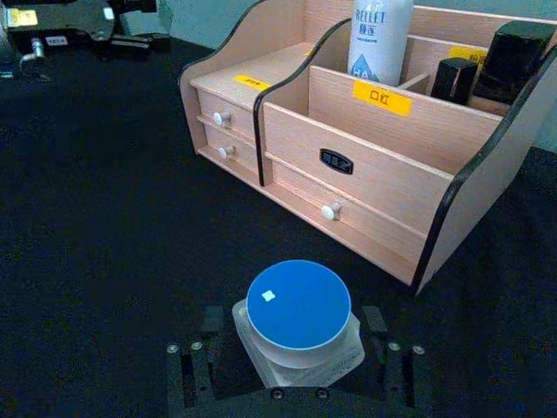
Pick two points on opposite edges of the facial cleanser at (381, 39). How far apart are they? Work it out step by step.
True size ≈ 4.3 cm
Edge pixels: (350, 36), (406, 43)
Apparent size = √((406 − 350)² + (43 − 36)²) = 56 px
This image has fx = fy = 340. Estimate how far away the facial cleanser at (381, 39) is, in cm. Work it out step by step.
Depth = focal length × true size / apparent size = 340 × 4.3 / 56 = 26.1 cm
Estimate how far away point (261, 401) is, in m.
0.10
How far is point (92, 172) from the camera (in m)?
0.37
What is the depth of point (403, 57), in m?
0.28
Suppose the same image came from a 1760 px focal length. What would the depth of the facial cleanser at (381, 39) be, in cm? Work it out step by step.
Depth = focal length × true size / apparent size = 1760 × 4.3 / 56 = 135.1 cm
